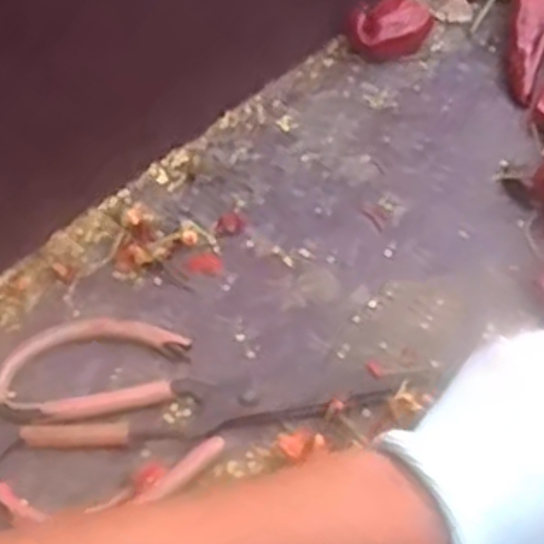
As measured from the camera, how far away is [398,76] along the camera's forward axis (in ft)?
2.027

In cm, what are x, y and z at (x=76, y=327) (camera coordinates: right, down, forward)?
(-9.3, 2.7, 49.7)

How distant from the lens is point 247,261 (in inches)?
20.82

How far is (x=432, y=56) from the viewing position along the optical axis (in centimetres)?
62.9

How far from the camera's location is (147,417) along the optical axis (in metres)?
0.467

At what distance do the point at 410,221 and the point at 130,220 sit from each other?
14.8 cm

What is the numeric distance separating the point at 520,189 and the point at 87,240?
0.235 meters

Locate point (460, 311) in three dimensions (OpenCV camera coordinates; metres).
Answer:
(0.095, 0.020, 0.502)

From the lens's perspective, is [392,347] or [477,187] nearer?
[392,347]

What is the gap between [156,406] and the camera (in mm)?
469

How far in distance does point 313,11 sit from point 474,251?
183mm

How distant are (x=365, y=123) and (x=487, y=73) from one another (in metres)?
0.091

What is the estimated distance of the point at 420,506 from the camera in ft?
1.151

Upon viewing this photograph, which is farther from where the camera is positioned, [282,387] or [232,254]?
[232,254]

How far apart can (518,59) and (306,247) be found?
194 mm

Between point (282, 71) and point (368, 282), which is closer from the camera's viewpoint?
point (368, 282)

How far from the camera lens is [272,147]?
0.581m

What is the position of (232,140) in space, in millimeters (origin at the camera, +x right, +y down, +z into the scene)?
(-22, -75, 587)

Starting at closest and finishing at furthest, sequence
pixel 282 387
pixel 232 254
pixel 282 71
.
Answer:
pixel 282 387 < pixel 232 254 < pixel 282 71

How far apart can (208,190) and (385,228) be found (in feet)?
0.331

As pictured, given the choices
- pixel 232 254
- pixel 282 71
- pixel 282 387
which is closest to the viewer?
pixel 282 387

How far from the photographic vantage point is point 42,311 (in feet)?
1.690

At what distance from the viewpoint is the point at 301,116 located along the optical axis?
1.960ft
